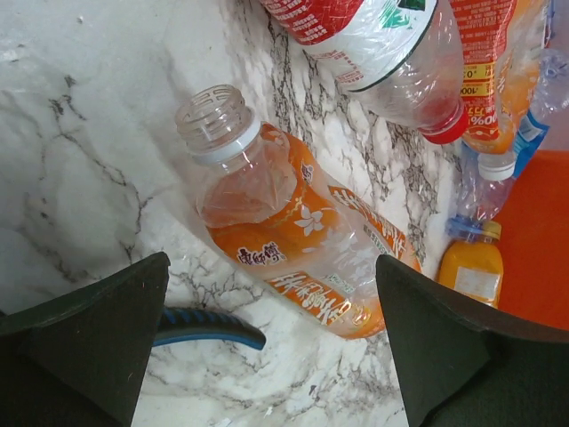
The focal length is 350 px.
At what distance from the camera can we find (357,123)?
23.2 centimetres

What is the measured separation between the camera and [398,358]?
0.120 m

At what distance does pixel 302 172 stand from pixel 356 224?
49mm

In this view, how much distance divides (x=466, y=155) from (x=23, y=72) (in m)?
0.357

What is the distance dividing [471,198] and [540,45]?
14.2cm

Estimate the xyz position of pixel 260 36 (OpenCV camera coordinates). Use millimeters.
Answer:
(-13, -88, 167)

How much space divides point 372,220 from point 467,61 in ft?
0.413

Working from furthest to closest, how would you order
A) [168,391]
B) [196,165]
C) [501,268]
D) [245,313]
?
[501,268], [245,313], [168,391], [196,165]

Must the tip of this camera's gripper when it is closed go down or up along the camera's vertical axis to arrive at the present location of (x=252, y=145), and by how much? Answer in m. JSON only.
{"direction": "up", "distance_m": 0.046}

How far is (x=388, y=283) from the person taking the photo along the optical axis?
131mm

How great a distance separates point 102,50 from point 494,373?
0.501ft

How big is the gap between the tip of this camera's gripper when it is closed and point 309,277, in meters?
0.035

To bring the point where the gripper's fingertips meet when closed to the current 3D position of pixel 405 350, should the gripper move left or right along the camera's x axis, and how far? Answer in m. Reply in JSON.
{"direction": "right", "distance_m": 0.045}

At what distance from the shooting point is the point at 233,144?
12.4 centimetres

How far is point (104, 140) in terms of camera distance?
13.5cm

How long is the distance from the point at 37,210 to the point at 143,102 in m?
0.057

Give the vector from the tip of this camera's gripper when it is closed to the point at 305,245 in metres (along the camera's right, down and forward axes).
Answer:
(0.015, -0.006, 0.008)

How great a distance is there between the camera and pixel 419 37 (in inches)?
6.26

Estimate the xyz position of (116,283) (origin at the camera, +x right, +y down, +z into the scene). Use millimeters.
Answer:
(-53, 20, 107)

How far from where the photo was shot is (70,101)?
124mm

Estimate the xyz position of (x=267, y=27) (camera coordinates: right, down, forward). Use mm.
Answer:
(-10, -93, 168)

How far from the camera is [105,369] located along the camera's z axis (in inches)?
3.84

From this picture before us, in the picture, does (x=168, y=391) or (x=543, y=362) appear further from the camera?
(x=168, y=391)

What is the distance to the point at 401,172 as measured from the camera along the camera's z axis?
286mm

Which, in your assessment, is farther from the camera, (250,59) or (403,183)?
(403,183)

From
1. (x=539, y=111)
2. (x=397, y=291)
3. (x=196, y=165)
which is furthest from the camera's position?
(x=539, y=111)

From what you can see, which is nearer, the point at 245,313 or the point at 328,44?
the point at 328,44
